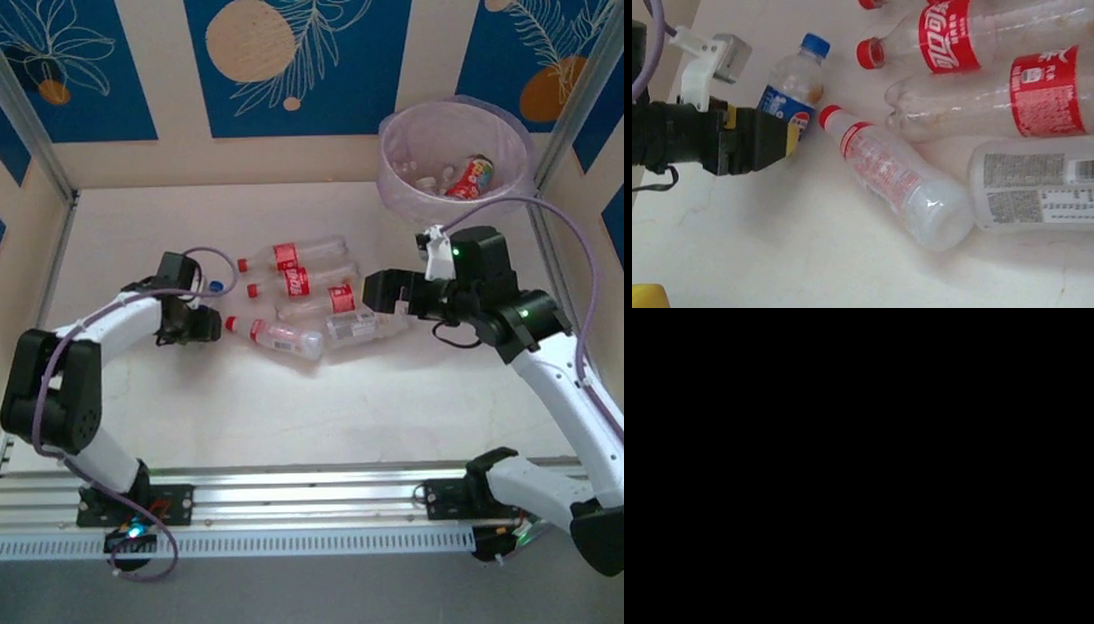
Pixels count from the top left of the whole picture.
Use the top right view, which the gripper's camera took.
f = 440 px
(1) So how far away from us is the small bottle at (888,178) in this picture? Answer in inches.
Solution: 13.9 in
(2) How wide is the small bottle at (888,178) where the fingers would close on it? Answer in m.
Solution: 0.050 m
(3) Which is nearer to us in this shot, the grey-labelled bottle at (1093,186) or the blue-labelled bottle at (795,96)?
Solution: the grey-labelled bottle
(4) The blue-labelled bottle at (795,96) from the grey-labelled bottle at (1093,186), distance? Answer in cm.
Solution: 30.4 cm
